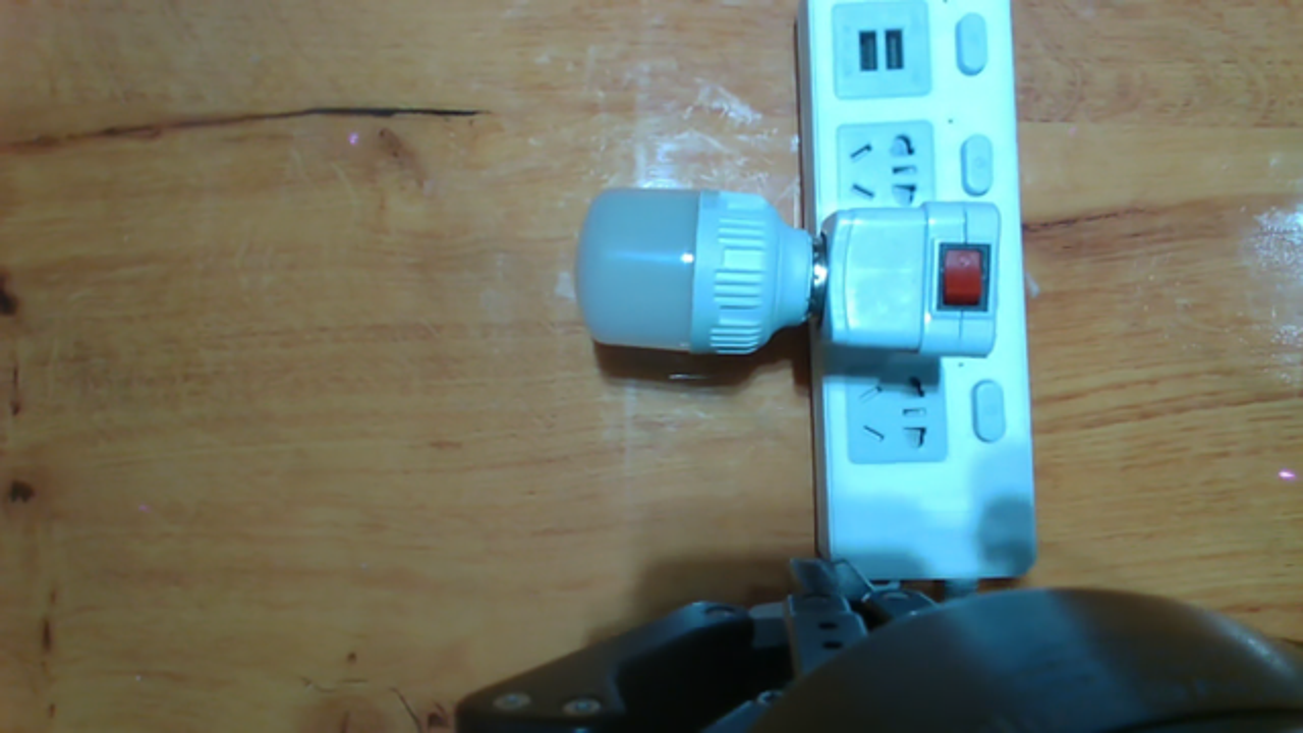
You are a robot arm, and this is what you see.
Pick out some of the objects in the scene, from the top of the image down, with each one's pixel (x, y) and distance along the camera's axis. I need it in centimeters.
white light bulb: [695, 271], 25.9 cm
white power strip: [925, 463], 31.4 cm

